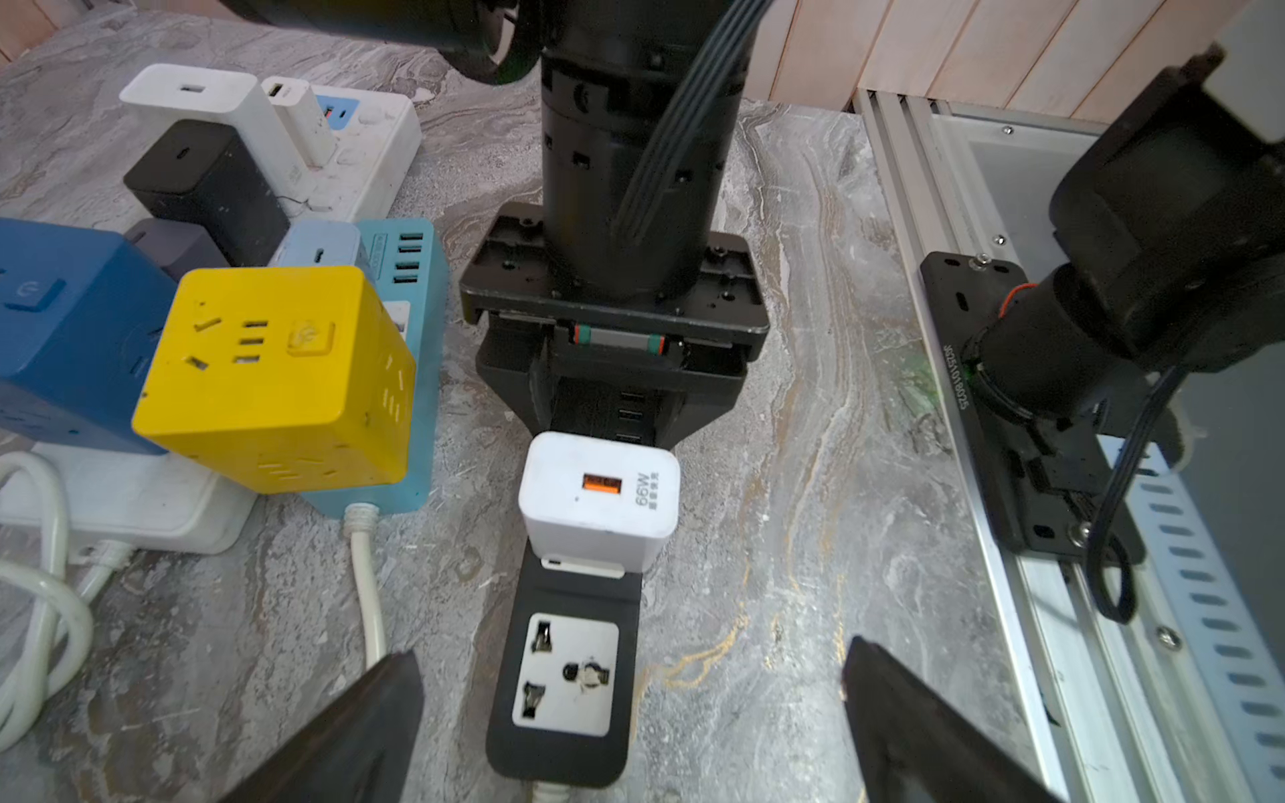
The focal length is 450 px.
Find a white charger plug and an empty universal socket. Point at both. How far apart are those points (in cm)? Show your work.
White charger plug: pixel (599, 499), depth ≈ 14.2 cm
Empty universal socket: pixel (563, 674), depth ≈ 16.8 cm
Offset in the image plane ≈ 6.7 cm
Depth offset = 16.8 − 14.2 = 2.6 cm
Total distance = √(offset in the image plane² + depth offset²) = √(6.7² + 2.6²) = 7.2 cm
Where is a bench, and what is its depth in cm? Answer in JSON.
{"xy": [800, 431], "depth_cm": 25.3}
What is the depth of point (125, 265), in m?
0.16
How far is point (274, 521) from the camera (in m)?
0.21
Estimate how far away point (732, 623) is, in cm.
20.3
